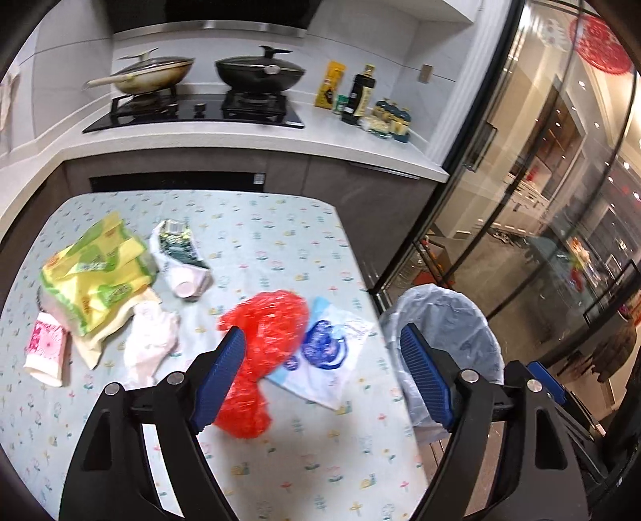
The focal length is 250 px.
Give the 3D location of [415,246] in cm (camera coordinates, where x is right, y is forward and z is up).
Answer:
(42.4, 106.0, 6.4)

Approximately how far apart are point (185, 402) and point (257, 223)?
1.263 feet

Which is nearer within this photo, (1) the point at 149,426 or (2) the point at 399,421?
(1) the point at 149,426

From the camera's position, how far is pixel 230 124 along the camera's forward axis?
1.910 ft

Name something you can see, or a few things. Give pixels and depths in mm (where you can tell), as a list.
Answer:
- counter (281, 225): 438 mm
- yellow wrapper (96, 277)
- red bag (269, 333): 227 mm

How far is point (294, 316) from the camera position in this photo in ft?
0.81

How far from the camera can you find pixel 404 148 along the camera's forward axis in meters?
0.85

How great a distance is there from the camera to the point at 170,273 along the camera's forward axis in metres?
0.26

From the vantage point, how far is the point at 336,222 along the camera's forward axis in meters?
0.49

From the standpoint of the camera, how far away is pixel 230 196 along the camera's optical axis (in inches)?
18.13

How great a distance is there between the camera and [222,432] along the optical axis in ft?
0.64

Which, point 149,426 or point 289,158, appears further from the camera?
point 289,158

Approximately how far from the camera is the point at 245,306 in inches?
9.30

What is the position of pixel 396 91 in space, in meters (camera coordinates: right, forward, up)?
(0.387, 1.014, 0.872)

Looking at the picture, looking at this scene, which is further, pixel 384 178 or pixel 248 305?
pixel 384 178

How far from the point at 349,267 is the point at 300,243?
0.09 metres

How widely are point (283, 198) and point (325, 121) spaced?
51.3 cm

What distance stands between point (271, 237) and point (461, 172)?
0.81 m
